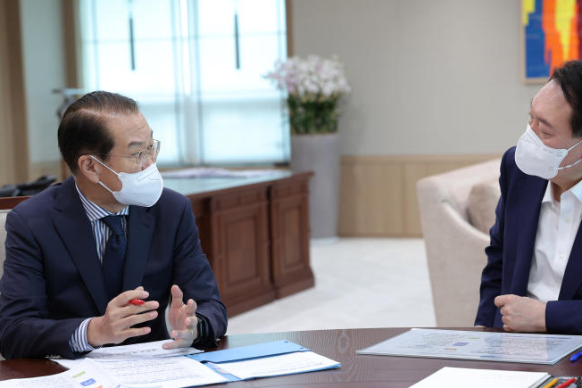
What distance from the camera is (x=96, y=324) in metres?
1.91

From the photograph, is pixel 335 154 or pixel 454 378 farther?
pixel 335 154

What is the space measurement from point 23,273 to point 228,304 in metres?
3.57

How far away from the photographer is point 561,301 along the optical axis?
198 centimetres

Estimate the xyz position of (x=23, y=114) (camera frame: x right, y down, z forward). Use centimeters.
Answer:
(-263, -78, 936)

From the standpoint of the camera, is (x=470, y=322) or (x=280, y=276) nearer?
(x=470, y=322)

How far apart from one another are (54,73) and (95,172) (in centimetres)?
774

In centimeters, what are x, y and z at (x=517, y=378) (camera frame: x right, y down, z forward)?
(39, 32, 157)

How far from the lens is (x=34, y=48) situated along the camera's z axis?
9392 mm

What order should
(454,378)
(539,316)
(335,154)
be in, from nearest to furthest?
1. (454,378)
2. (539,316)
3. (335,154)

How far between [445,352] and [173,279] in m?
0.75

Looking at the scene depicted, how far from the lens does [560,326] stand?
6.42 ft

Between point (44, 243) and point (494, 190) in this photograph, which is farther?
point (494, 190)

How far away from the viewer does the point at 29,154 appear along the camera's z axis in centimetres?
936

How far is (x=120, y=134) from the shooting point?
2205mm

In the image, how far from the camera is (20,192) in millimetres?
3958

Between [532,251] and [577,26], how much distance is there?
6308 mm

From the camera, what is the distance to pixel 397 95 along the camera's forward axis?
28.6 ft

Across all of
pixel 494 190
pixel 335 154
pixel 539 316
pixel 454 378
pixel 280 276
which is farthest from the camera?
pixel 335 154

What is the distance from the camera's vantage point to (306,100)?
8297 mm

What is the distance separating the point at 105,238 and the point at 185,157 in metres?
7.17

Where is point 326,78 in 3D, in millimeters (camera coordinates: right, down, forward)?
(310, -1017, 8162)

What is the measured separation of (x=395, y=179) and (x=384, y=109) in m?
0.68
